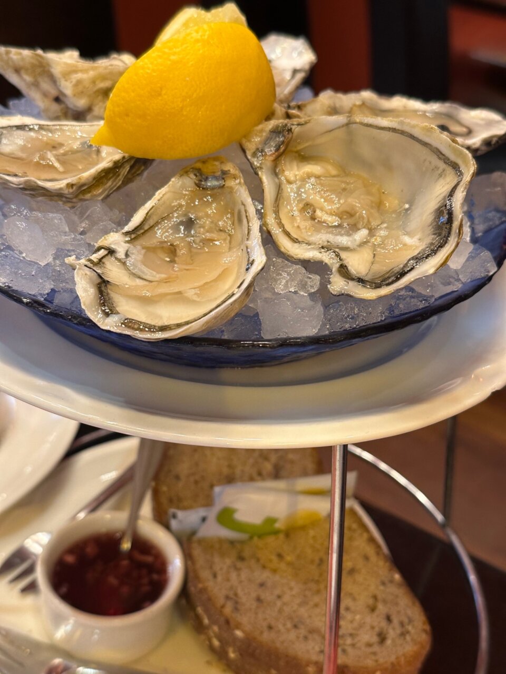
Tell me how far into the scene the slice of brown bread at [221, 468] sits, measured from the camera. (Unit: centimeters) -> 57.0 cm
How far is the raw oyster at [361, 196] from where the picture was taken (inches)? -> 15.9 in
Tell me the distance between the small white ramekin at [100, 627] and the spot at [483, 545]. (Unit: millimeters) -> 330 mm
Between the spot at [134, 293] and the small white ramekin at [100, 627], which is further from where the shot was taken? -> the small white ramekin at [100, 627]
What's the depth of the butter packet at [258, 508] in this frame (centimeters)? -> 51.1 cm
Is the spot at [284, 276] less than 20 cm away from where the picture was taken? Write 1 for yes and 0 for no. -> 0
